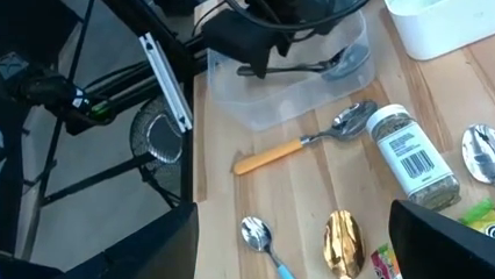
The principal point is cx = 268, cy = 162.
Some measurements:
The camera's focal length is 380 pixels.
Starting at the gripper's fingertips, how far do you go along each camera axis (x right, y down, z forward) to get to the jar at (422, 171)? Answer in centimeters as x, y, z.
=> 12.7, -0.6, 22.3
